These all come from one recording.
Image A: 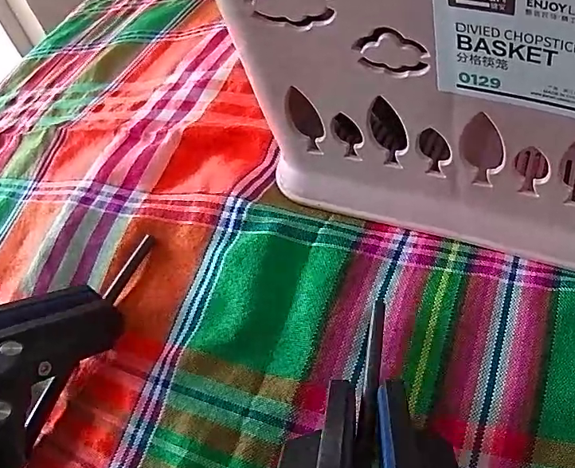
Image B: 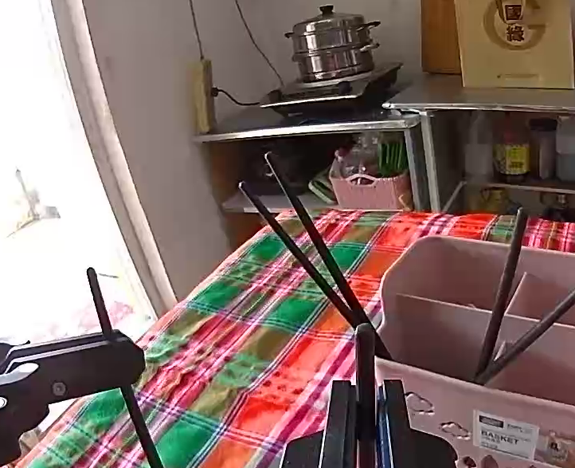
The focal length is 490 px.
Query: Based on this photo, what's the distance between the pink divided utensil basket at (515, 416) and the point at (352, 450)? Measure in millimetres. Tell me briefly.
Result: It's about 178 millimetres.
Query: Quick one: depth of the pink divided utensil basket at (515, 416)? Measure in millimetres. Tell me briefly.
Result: I'd estimate 223 millimetres.
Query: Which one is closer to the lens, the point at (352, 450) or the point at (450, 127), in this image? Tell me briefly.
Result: Looks like the point at (352, 450).
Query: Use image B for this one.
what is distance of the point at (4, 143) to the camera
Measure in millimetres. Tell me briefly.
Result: 3177 millimetres.
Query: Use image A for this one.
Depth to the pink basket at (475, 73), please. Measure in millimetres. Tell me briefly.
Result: 105 millimetres from the camera.
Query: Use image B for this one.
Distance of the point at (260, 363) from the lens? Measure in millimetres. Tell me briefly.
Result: Roughly 457 millimetres.
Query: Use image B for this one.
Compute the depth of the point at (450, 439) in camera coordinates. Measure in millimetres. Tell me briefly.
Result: Somewhere near 268 millimetres.
